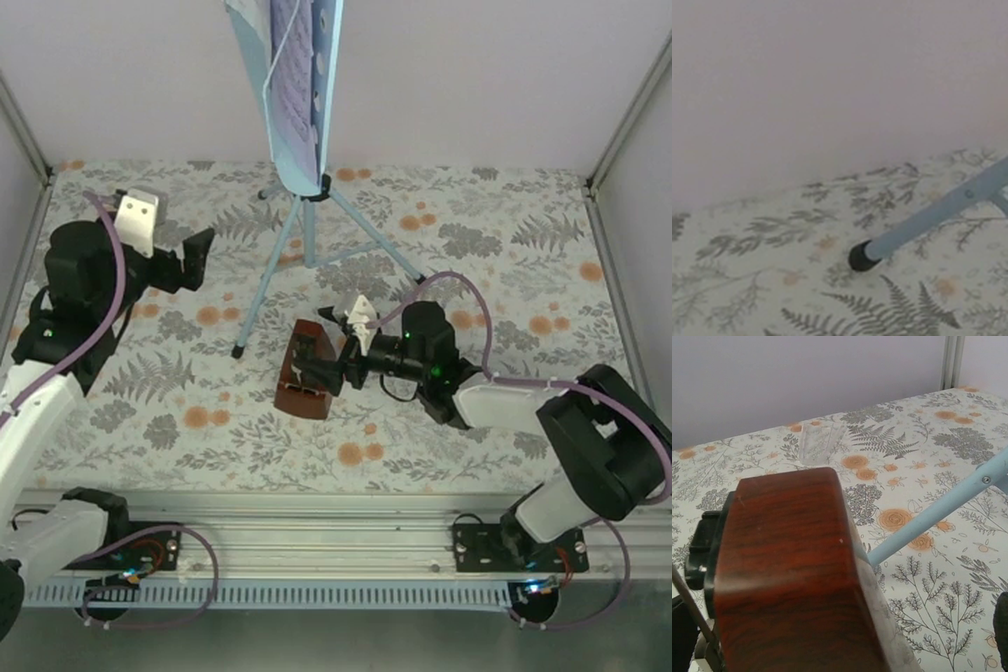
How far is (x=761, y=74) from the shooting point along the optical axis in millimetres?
543

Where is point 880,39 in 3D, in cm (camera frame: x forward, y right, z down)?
(55.1, 3.1, -9.3)

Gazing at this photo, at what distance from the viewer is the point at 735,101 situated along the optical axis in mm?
551

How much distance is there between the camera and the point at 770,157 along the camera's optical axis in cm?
59.1

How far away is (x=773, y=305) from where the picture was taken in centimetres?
51.8

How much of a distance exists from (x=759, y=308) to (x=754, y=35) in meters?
0.184

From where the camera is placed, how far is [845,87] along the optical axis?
56.9cm

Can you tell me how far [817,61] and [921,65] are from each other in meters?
0.082

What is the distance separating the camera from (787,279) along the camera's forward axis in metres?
0.536

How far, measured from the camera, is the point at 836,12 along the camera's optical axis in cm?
52.8

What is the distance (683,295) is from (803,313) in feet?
0.279

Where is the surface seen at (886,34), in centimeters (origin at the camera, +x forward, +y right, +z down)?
(54.9, 3.6, -9.7)

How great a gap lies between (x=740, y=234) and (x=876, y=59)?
0.164m

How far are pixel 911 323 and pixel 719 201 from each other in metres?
0.191

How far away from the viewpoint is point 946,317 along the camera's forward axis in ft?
1.628

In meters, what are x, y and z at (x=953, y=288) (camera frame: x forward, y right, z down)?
(0.516, 0.079, 0.083)

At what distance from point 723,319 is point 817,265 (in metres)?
0.075

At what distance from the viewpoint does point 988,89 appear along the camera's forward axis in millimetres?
606
